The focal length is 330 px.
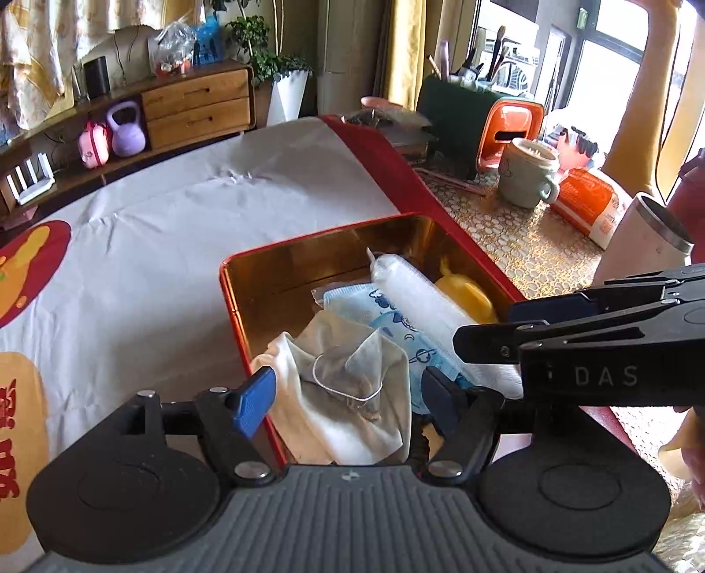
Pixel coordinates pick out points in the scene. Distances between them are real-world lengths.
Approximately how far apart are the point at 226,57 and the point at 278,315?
1714mm

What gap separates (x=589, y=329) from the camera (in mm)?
84

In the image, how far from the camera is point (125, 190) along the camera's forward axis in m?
0.395

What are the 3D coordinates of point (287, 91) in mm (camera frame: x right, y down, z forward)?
(-303, -985, 1372)

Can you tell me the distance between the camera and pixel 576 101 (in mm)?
1911

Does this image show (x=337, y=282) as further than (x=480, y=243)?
No

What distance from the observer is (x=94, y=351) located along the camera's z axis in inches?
8.80

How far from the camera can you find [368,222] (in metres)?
0.262

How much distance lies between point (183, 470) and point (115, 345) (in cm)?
24.4

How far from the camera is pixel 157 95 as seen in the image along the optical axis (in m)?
1.057

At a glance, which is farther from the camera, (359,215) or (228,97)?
(228,97)

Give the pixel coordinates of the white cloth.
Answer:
(176, 228)

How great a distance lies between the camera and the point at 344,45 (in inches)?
50.02

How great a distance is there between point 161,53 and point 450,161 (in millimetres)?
1440

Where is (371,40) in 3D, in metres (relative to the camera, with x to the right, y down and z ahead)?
(0.108, -1.215, 1.245)

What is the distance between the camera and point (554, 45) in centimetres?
152.7

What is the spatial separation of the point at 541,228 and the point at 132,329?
49.9 centimetres

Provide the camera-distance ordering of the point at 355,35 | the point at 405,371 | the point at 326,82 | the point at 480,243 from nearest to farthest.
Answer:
the point at 405,371 < the point at 480,243 < the point at 355,35 < the point at 326,82
